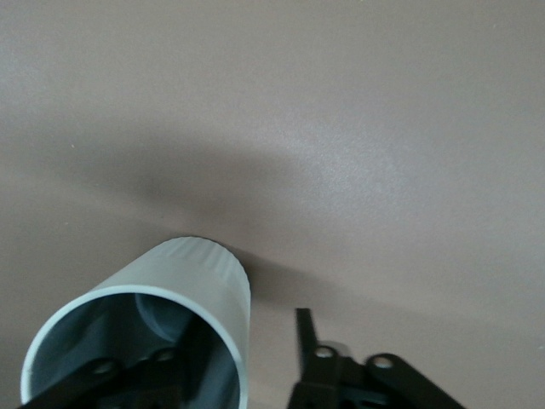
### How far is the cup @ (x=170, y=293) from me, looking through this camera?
12.3 cm

